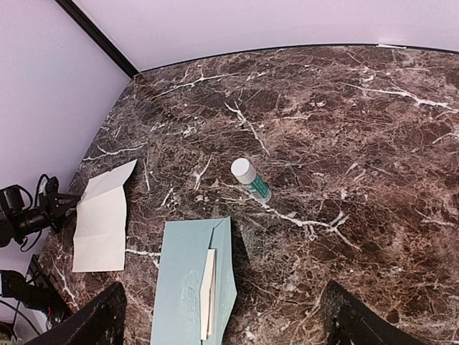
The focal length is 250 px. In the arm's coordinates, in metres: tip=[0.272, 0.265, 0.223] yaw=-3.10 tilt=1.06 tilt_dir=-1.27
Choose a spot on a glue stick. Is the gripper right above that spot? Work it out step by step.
Glue stick: at (242, 169)
Where the gripper would land: (298, 302)
Error right in the image ~ -0.034 m
Error up in the image ~ 0.147 m
Image right, in the arm's axes = (cos(yaw), sin(yaw)) = (cos(-3.10), sin(-3.10)) = (-0.999, -0.042)
Image up, in the arm's axes = (-sin(yaw), cos(yaw)) = (0.042, -0.999)
Move = error right * image right + error up * image up = -0.034 * (-0.999, -0.042) + 0.147 * (0.042, -0.999) = (0.040, -0.145) m
Goal = tip + move = (0.272, 0.265) + (0.040, -0.145) = (0.312, 0.120) m
Distance to move = sqrt(0.040**2 + (-0.145)**2) = 0.150 m
Lined up (within 0.02 m)? 0.150 >= 0.02, so no
